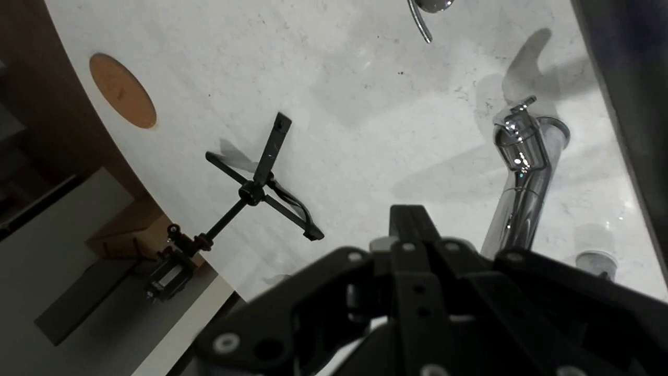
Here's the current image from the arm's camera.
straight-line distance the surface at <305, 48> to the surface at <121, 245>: 3.08 metres
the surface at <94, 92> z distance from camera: 0.94 metres
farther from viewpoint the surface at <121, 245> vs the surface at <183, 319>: the surface at <121, 245>
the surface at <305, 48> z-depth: 0.52 metres
